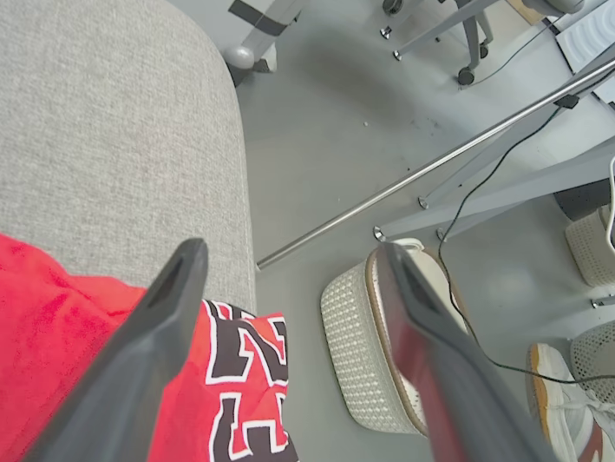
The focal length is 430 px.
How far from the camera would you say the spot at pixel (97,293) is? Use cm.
17.0 centimetres
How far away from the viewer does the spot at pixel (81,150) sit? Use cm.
21.0 centimetres
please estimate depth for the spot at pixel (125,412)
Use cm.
6.8 centimetres
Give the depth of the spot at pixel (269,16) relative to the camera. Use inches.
19.2 inches
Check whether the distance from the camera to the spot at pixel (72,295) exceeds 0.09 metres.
yes
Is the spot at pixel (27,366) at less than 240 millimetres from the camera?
yes
